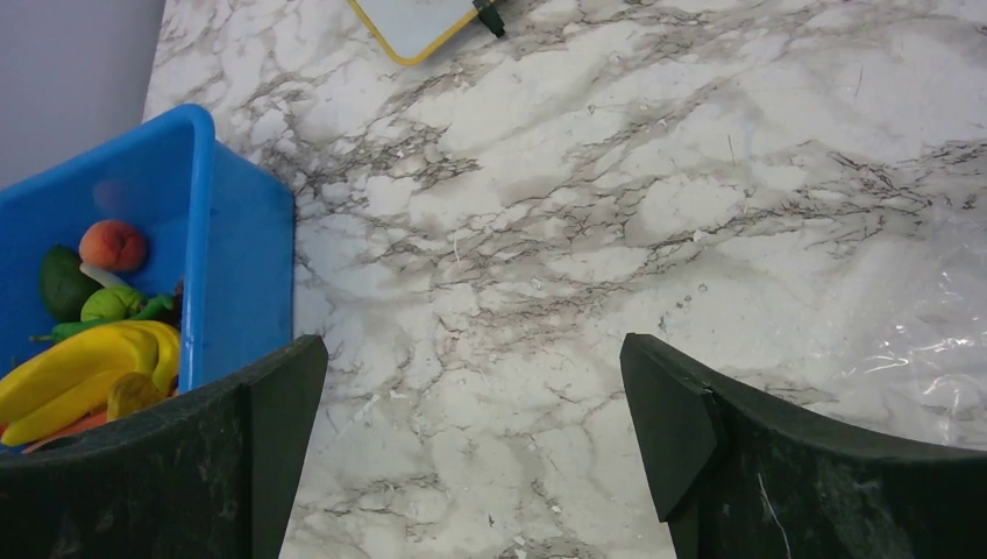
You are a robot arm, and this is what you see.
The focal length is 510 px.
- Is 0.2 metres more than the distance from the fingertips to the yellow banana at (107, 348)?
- No
